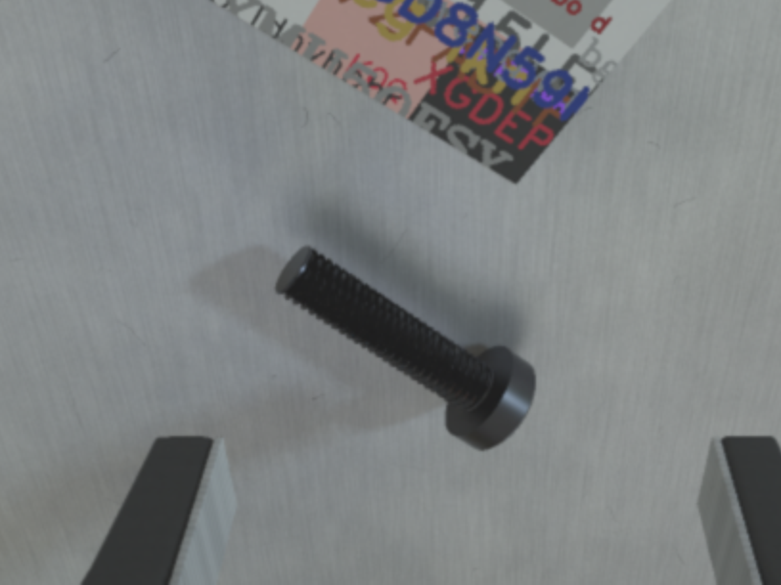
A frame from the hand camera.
1. How far must you still advance to be level with the spot at (684, 304), in centimetres? Round it. Answer in JSON.
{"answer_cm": 5}
2. In 3D, how far are the fingertips from the spot at (437, 329), in centimetres? Round it. Answer in JSON.
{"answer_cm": 5}
3. Which way is the spot at (684, 304), left or right of the gripper jaws? Answer in JSON.
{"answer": "right"}
